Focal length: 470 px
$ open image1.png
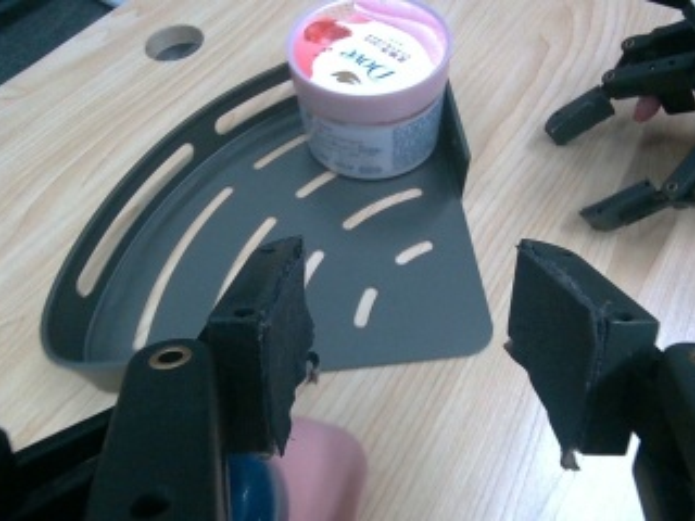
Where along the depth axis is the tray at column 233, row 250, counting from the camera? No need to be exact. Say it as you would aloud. twenty-nine centimetres
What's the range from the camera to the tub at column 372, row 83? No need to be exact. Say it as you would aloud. twenty-five centimetres
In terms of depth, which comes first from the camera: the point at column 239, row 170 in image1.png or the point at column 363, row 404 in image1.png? the point at column 363, row 404 in image1.png
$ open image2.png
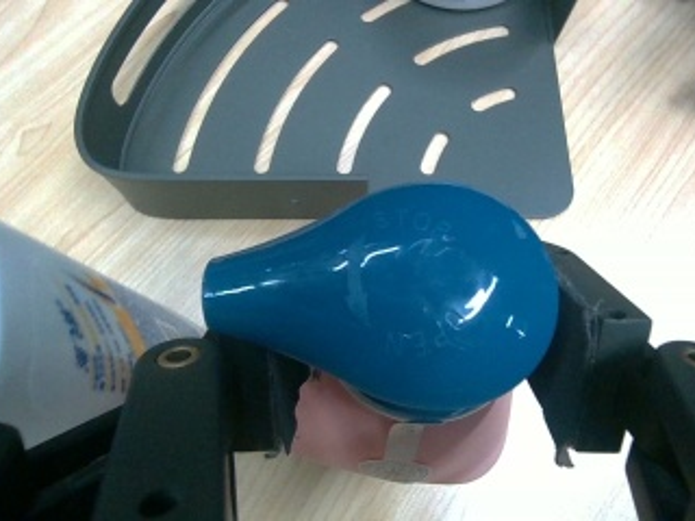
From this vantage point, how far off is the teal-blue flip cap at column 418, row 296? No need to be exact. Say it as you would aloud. eight centimetres
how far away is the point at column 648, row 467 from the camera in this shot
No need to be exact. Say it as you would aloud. seven centimetres
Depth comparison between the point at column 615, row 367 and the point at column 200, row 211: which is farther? the point at column 200, row 211
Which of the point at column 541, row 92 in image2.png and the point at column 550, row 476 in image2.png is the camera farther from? the point at column 541, row 92 in image2.png
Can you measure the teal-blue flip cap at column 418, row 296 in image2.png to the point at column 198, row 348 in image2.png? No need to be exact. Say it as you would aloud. four centimetres
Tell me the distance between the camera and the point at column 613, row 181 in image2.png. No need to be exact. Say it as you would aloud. twenty-three centimetres
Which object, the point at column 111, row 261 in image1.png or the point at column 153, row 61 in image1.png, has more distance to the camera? the point at column 153, row 61 in image1.png
